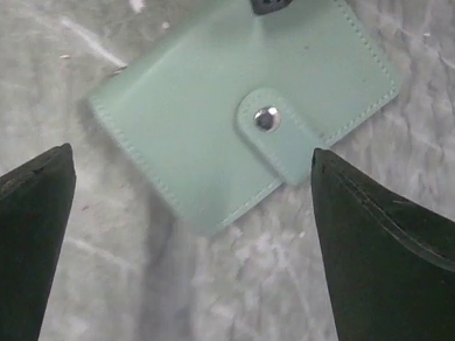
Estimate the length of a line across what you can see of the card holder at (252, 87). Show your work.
Physical span ≈ 10.9 cm
Edge pixels: (147, 177), (351, 12)
Span in the image = √((351 - 147)² + (177 - 12)²) = 262 px
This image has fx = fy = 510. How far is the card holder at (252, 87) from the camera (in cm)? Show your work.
Depth = focal length · physical span / span in the image = 510 · 10.9 / 262 = 21.2 cm
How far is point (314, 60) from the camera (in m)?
0.21
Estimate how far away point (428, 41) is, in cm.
22.0
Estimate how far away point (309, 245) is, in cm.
22.5
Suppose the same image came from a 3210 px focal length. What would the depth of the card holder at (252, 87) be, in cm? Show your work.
Depth = focal length · physical span / span in the image = 3210 · 10.9 / 262 = 133.5 cm
